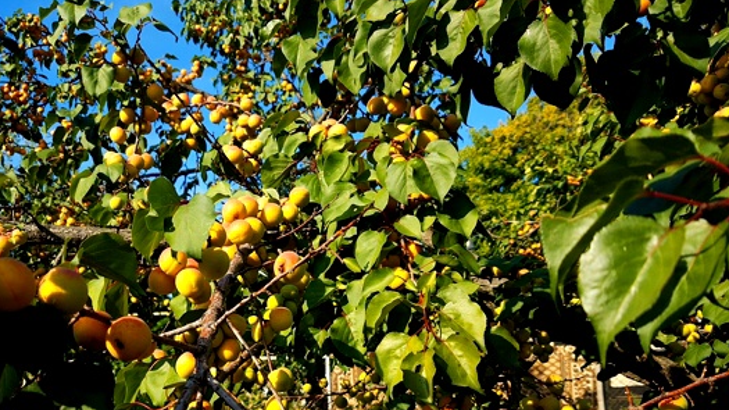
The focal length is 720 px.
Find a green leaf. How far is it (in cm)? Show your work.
Pixel: (626, 273)
Endpoints: (601, 362), (656, 223)
Apparent span = sqrt((656 - 601)**2 + (362 - 223)**2) = 149 px
Physical span ~ 7.5 cm
Depth = focal length * physical span / apparent span = 720 * 7.5 / 149 = 36.2 cm
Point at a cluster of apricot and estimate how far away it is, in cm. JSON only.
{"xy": [4, 296], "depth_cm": 44.6}
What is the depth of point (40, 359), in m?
0.457
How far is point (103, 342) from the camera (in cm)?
52.1
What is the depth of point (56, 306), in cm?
48.4
